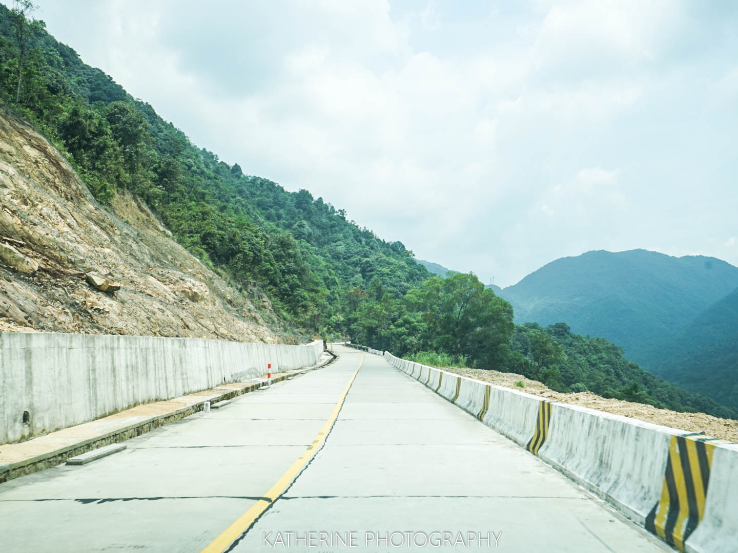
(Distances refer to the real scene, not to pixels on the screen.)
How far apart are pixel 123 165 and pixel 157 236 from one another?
6.83 meters

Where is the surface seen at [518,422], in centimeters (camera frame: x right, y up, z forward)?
(272, -267, 1072)

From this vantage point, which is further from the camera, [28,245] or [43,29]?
[43,29]

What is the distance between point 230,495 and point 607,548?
3.76 meters

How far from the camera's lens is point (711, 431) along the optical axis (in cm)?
1212

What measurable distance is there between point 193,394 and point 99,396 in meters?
6.04

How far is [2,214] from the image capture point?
70.1 feet

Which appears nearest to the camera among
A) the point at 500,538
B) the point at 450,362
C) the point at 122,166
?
the point at 500,538

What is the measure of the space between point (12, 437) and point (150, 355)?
17.7 ft

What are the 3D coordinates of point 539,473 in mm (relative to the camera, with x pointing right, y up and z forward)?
(2224, -2571, 7668)

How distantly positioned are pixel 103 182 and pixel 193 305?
9949mm

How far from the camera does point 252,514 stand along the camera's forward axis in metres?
5.52

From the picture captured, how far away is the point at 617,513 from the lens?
18.9 ft

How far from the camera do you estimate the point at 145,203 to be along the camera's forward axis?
46168 mm

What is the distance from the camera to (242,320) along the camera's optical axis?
1660 inches

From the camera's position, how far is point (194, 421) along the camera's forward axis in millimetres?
12749

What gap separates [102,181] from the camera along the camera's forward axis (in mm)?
36962

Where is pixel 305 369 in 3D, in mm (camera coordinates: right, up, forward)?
(-3965, -5786, 36877)

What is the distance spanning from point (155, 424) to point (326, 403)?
19.3ft

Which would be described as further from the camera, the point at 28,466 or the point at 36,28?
the point at 36,28

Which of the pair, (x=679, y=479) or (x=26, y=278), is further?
(x=26, y=278)

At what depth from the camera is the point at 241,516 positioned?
5468 mm

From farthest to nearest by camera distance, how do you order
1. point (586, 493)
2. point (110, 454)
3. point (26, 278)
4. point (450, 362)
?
point (450, 362)
point (26, 278)
point (110, 454)
point (586, 493)
